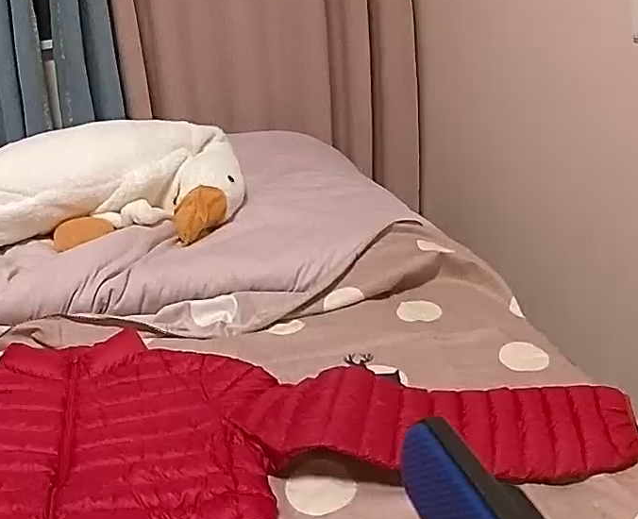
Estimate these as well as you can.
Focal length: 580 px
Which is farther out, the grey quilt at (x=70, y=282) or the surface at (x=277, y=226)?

Depth comparison of the grey quilt at (x=70, y=282) and the surface at (x=277, y=226): the farther is the surface at (x=277, y=226).

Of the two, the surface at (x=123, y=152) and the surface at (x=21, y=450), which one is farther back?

Of the surface at (x=123, y=152) and the surface at (x=21, y=450), the one sitting further away is the surface at (x=123, y=152).

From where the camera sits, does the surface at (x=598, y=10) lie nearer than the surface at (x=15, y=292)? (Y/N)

N

